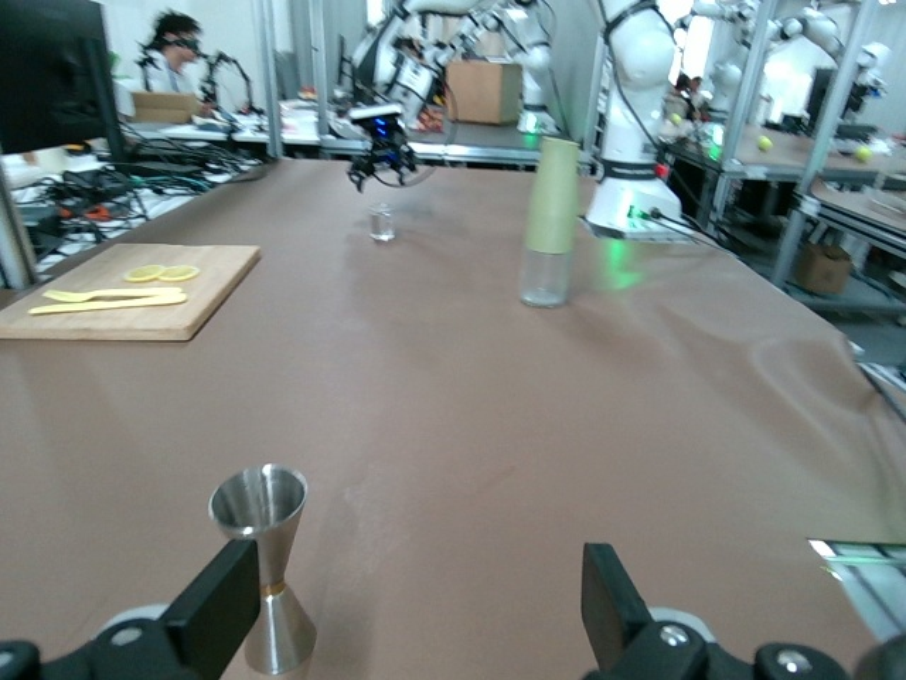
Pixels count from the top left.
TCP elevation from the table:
18 cm
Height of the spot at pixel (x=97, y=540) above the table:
0 cm
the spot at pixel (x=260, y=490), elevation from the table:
10 cm
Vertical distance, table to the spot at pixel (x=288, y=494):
10 cm
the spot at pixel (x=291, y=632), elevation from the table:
2 cm
